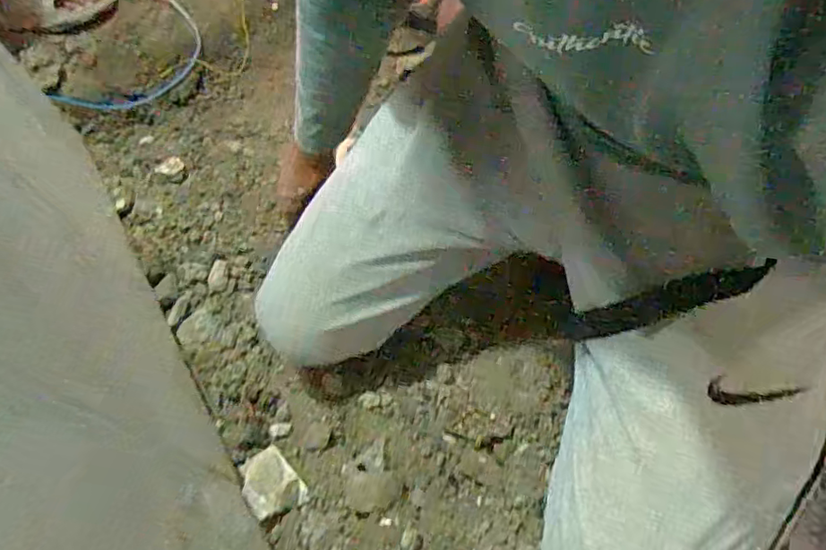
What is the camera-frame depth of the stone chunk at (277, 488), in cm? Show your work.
Edge pixels: (253, 455), (287, 512)
True size parallel to the image plane: about 6.7 cm
Size in the image = sqrt((287 - 253)^2 + (512 - 455)^2) = 66 px
Focal length: about 570 px
Depth = focal length * true size / size in the image = 570 * 6.7 / 66 = 57.9 cm
